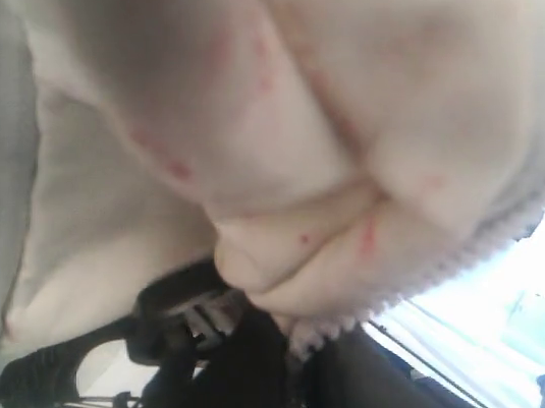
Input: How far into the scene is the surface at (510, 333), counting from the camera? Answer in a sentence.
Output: From the lens, the surface at (510, 333) is about 3.61 metres away.
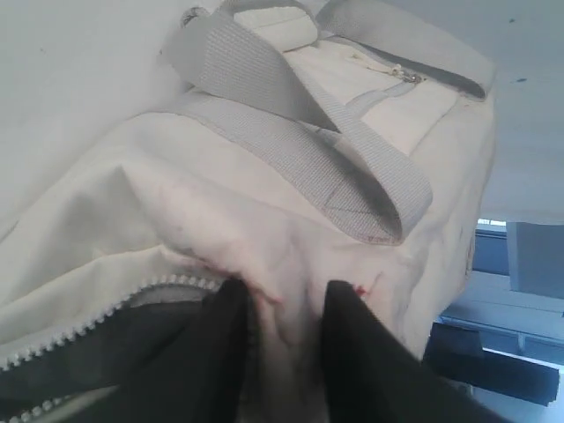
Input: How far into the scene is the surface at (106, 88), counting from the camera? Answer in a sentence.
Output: From the lens, the surface at (106, 88) is about 0.22 metres away.
